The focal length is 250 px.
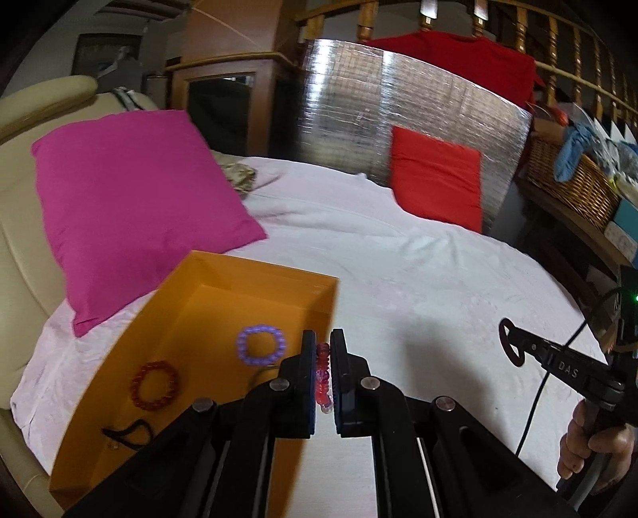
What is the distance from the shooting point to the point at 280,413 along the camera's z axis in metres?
0.065

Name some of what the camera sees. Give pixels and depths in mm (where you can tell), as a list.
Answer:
- orange box (255, 278): 306 mm
- dark hair tie (128, 432)
- red bead bracelet (156, 385)
- purple bead bracelet (261, 346)
- silver foil panel (379, 111): 793 mm
- magenta pillow (132, 207): 262 mm

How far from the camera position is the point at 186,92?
2.038 ft

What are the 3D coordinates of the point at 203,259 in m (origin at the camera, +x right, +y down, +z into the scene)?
(-0.153, -0.019, 0.302)

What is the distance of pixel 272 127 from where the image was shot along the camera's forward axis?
2.555 ft

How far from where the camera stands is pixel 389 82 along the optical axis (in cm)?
70.6

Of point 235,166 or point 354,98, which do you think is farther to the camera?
point 354,98

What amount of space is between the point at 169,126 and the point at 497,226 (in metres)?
1.351

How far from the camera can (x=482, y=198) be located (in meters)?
0.909

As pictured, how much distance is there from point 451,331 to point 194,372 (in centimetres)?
35.0

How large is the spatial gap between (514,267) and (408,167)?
0.510 m

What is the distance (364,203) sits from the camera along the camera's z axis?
1.926 feet

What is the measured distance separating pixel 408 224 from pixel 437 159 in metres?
0.413

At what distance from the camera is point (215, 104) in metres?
0.666

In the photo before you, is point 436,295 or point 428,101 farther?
point 428,101

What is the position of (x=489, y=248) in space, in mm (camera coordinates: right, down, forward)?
(518, -77, 611)

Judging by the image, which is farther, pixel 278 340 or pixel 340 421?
pixel 278 340

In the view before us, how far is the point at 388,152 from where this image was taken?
0.896m
